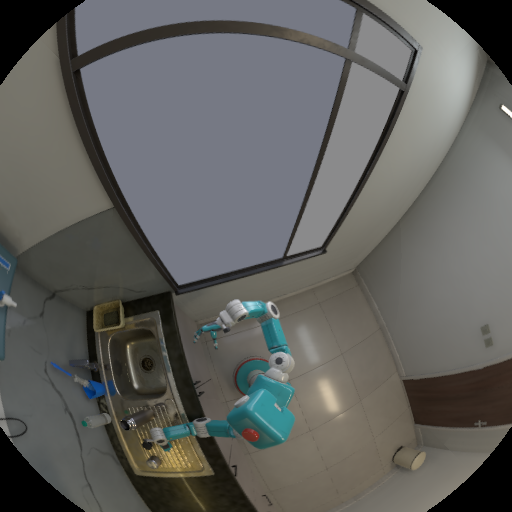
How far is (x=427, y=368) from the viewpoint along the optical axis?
101.8 cm

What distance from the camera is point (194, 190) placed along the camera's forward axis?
486 millimetres

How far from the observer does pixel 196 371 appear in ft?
3.099

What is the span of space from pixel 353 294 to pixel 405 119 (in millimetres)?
1872

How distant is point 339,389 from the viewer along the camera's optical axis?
4.437 ft

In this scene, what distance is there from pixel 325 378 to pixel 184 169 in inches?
75.53

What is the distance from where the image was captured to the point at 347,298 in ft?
6.177

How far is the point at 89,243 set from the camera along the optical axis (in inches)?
17.63

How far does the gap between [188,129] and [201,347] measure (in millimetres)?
1532

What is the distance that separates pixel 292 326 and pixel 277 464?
1.475 metres

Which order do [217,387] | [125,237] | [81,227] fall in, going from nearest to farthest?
[81,227] < [125,237] < [217,387]

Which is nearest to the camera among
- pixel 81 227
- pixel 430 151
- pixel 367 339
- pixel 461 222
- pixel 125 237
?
pixel 81 227

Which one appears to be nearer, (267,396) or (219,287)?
(267,396)

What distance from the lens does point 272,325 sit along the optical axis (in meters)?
0.682

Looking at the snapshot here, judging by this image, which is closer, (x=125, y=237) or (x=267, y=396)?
(x=267, y=396)

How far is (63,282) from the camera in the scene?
1.668ft

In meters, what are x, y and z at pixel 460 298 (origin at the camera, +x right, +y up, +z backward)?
(1.561, -0.324, -0.757)

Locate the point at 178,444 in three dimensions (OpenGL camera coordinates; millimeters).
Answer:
(-367, -892, -491)

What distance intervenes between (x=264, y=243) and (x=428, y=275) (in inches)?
56.44

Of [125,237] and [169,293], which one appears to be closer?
[125,237]

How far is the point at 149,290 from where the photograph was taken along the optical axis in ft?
2.745

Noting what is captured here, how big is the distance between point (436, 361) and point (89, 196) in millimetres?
2499

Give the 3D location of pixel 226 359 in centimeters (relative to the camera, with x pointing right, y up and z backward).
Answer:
(-26.7, -93.6, -148.3)
